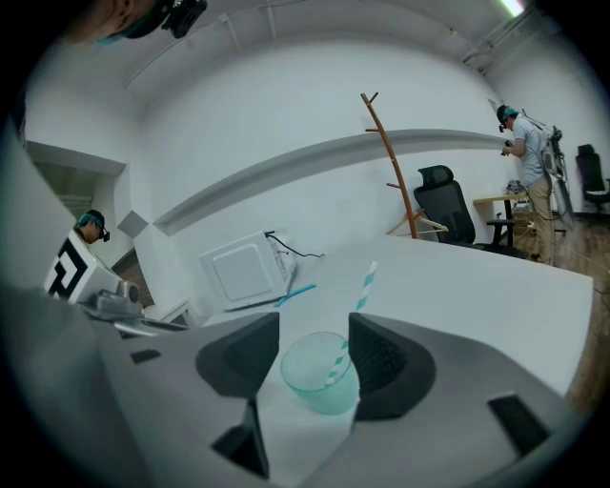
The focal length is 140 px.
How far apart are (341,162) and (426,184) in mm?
698

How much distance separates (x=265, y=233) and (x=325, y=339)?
0.386 m

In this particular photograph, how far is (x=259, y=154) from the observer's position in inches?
33.70

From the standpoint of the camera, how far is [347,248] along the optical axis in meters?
0.964

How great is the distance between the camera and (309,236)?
107.8cm

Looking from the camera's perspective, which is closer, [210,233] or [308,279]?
[308,279]

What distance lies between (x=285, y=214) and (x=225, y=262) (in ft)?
2.164

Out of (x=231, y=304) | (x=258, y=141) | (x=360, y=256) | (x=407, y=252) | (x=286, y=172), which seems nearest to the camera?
(x=231, y=304)

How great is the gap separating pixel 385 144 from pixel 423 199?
0.510 metres

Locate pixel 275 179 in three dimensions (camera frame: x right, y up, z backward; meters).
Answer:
(-0.239, 0.477, -1.023)

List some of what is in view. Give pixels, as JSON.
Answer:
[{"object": "straw", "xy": [365, 286]}, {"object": "cup", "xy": [322, 376]}]

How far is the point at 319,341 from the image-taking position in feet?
0.530

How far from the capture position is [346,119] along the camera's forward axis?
831 millimetres

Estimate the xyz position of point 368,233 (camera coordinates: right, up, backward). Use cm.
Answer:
(48.1, 6.9, -108.5)

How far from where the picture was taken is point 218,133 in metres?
0.829

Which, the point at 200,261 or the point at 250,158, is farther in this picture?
the point at 250,158

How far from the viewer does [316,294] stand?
1.566 feet

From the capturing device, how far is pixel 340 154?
1.009 meters
